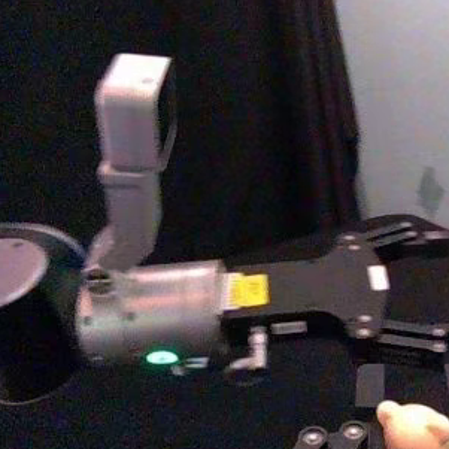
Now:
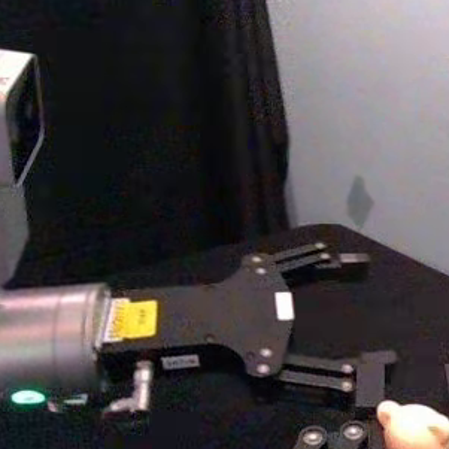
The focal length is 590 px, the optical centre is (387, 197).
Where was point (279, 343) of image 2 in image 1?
[376, 310]
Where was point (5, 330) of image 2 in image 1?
[144, 298]
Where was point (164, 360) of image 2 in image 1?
[275, 325]
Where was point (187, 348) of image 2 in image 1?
[295, 315]
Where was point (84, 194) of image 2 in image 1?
[173, 191]
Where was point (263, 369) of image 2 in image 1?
[363, 332]
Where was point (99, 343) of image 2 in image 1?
[221, 311]
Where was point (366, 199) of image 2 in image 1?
[437, 189]
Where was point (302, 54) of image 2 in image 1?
[370, 51]
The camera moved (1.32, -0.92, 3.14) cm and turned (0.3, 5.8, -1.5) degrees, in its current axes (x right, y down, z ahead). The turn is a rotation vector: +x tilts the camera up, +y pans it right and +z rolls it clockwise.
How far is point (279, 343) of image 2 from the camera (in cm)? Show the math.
In image 1: (376, 310)
Lens distortion: small
With the camera's turn undone = (376, 310) rotated by (-0.3, -5.8, 1.5) degrees = (313, 313)
Disparity in x = 313 − 279 = 34 px
Pixels from centre = 313 − 387 = -74 px
Depth = (focal length × move right − pixels from centre × move ahead) ÷ disparity = (590 × 1.32 − (-74) × 3.14) ÷ 34 = (778.8 − (-232.36)) ÷ 34 = 1011.16 ÷ 34 = 29.7 cm
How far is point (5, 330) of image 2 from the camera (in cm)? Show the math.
In image 1: (144, 298)
Lens distortion: too large to triangulate
Depth by eye ≈ 28.0 cm
